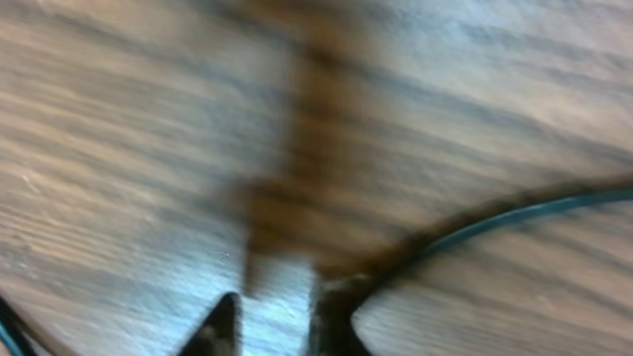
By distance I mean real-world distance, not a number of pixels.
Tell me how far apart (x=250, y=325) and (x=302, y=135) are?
5.1 centimetres

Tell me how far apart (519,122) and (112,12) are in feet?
0.30

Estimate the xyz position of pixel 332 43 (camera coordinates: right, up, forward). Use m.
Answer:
(0.003, 0.028, 0.087)

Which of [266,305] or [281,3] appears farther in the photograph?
[266,305]

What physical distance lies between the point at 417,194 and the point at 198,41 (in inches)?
2.32

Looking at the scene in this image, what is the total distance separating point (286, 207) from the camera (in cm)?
9.8

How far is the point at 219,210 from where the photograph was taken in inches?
3.86

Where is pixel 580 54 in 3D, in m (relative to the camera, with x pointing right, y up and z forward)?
(0.053, 0.025, 0.088)

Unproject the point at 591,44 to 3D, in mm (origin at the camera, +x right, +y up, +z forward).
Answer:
(55, 27, 88)

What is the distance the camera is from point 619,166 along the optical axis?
0.10m

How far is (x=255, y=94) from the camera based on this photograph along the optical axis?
90 mm

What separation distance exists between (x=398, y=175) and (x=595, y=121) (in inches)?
1.65

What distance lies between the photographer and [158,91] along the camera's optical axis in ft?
0.29

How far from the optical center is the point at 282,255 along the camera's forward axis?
0.10m

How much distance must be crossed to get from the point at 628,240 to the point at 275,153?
82mm

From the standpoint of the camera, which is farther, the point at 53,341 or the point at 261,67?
the point at 53,341

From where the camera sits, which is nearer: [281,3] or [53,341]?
[281,3]

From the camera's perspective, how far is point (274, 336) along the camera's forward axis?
0.11 meters

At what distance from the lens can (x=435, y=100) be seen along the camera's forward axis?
0.09 m

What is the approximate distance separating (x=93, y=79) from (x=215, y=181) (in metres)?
0.04

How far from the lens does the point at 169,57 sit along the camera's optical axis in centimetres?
8.8
